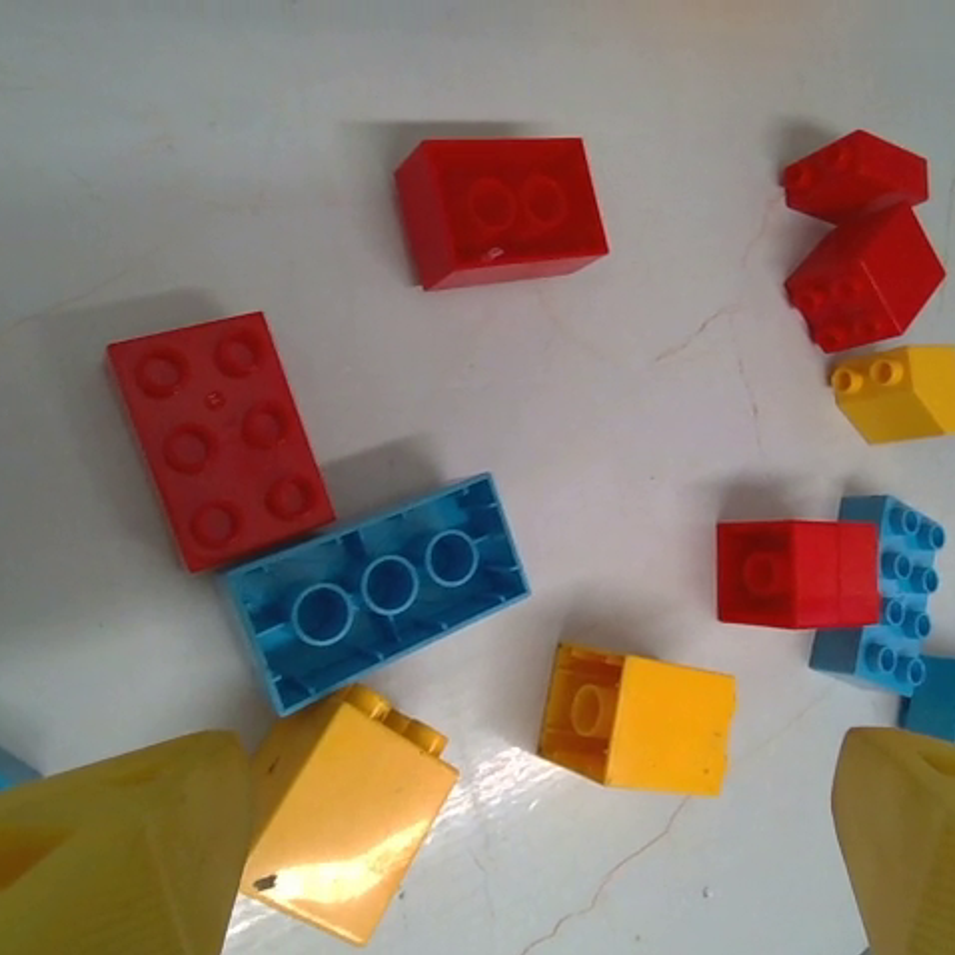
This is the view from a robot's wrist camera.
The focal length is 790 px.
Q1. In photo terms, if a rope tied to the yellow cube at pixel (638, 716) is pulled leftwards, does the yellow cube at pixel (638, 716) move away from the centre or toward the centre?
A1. Toward the centre

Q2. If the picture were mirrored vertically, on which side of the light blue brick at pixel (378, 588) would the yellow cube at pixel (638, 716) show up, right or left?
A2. Right

